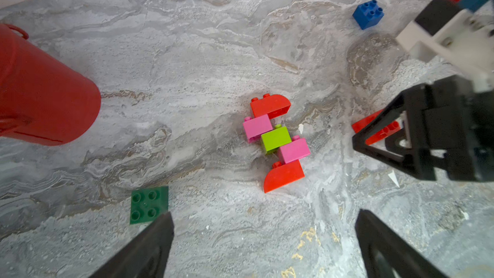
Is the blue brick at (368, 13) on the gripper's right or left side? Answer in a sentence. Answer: Aligning the TCP with the blue brick at (368, 13) requires a shift to the right.
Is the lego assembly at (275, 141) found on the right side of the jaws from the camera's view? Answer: Yes
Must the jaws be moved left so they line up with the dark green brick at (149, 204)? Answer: Yes
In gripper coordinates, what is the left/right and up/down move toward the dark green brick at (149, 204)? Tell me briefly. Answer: The gripper should go 12.2cm to the left and 8.4cm down.
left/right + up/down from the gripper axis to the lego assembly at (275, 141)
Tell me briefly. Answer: Go 1.2cm to the right and 3.9cm down.
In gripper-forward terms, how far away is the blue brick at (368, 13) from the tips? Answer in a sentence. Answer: Measured along the approach axis, the fingertips are short of the blue brick at (368, 13) by 26.9cm.
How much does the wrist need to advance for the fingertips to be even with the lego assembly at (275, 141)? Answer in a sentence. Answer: The gripper's remaining advance to be level with the lego assembly at (275, 141) is 12.0cm.
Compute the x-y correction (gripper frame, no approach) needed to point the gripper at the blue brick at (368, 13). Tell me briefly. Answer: It's 16.3cm to the right and 8.3cm up.
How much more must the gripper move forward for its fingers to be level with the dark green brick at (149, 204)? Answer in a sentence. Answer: The gripper's remaining advance to be level with the dark green brick at (149, 204) is 7.6cm.
